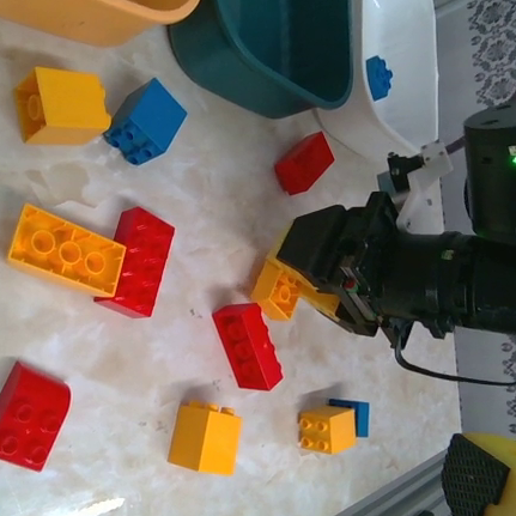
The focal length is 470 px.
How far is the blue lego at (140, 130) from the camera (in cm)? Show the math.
Real size ≈ 4.8 cm
Edges: (120, 150), (173, 98)
Size in pixels = √((173 − 120)² + (150 − 98)²) = 74 px
Distance from the camera = focal length × real size / size in pixels = 470 × 4.8 / 74 = 30.5 cm
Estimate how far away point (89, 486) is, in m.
0.276
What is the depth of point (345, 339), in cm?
47.7
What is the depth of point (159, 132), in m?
0.296
